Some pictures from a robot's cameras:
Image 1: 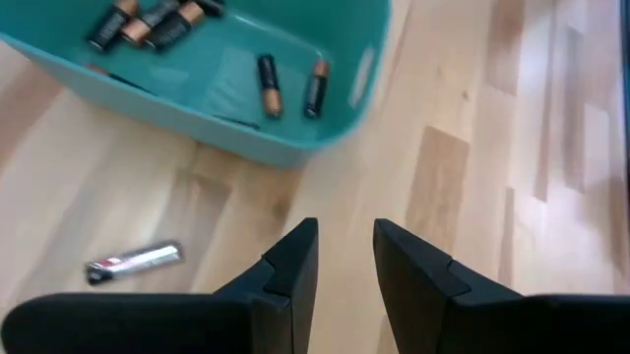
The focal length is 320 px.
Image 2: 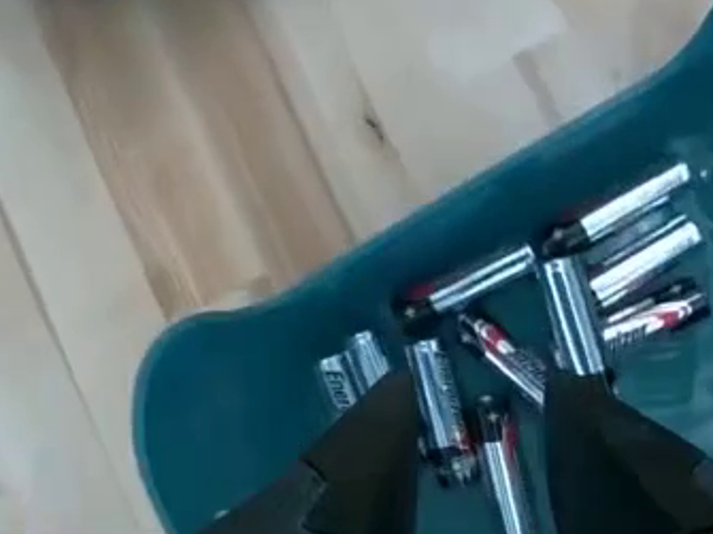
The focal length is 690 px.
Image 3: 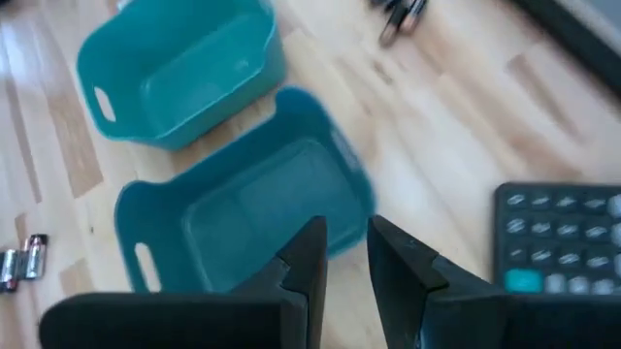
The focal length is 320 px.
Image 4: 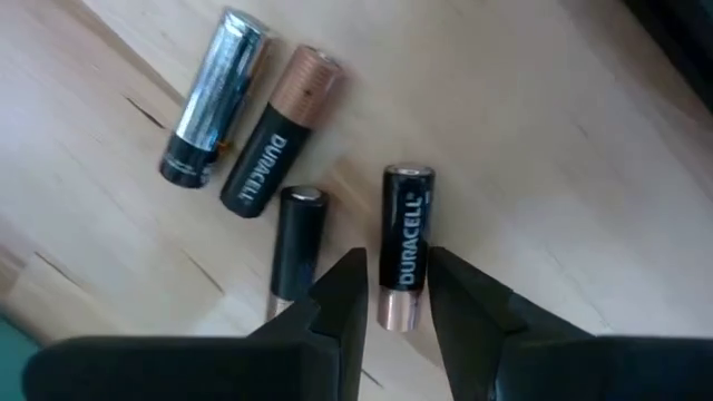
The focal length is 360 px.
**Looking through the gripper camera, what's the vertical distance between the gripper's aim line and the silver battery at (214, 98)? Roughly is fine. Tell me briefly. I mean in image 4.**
Approximately 5 centimeters up.

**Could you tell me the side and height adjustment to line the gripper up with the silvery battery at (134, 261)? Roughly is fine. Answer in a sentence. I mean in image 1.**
Shift it 12 centimeters to the left and 5 centimeters down.

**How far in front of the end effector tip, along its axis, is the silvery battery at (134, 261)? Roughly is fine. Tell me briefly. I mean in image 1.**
Looks like 6 centimeters.

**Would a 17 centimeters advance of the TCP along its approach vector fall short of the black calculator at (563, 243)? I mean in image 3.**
No.

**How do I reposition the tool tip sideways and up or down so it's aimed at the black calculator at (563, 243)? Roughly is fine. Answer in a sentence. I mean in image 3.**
Correction is 18 centimeters to the right and 8 centimeters down.

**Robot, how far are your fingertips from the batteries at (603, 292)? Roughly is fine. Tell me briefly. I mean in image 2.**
About 12 centimeters straight-line.

